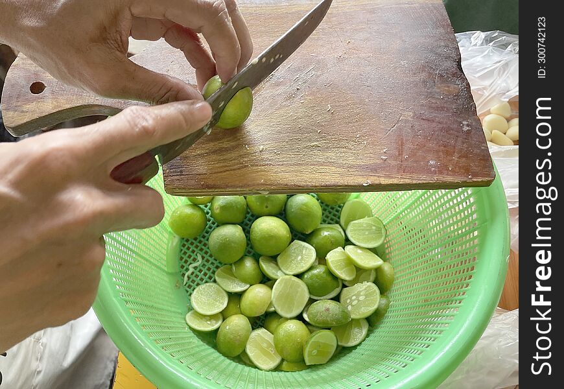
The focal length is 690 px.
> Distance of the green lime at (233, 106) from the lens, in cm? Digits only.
48.8
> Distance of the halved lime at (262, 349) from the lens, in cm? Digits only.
57.5
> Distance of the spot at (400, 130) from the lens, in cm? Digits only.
52.5
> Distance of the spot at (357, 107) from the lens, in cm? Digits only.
53.6
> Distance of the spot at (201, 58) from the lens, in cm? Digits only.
51.7
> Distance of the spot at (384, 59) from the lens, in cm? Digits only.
56.4
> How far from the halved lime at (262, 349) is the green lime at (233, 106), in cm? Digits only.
21.3
